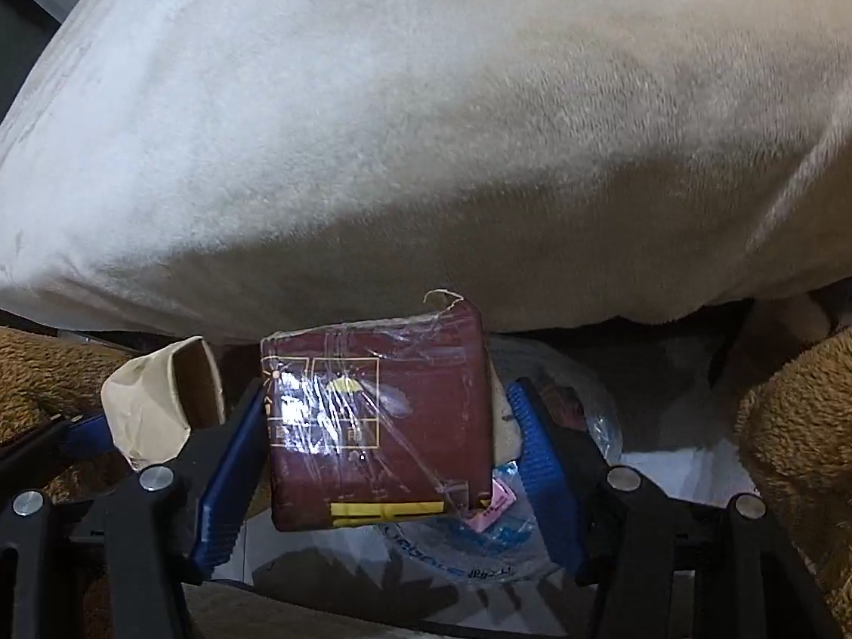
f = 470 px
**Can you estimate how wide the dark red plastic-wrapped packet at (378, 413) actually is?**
roughly 5.1 centimetres

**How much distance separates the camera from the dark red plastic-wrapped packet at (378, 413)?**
9.9 centimetres from the camera.

